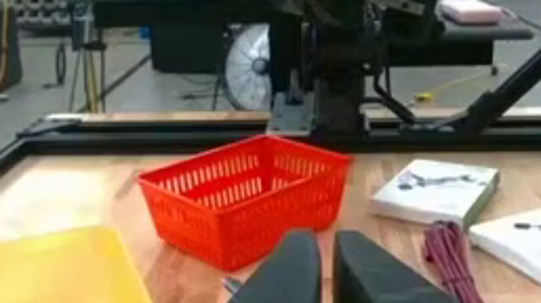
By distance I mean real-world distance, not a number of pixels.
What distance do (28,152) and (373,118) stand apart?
0.40 m

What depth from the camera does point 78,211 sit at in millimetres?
631

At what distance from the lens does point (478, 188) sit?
0.62m

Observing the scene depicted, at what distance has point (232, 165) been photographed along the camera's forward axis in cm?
63.8

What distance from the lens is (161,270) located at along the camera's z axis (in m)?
0.53

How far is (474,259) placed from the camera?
53.5 cm

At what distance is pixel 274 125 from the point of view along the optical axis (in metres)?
0.80

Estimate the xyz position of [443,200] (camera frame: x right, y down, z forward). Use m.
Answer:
(0.152, 0.044, 0.604)

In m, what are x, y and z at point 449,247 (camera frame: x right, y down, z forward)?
(0.137, 0.073, 0.525)

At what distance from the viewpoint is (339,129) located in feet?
2.54

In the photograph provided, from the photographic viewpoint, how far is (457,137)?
751 mm

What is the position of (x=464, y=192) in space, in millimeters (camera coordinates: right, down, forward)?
(174, 37, 616)

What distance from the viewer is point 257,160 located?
65.5cm
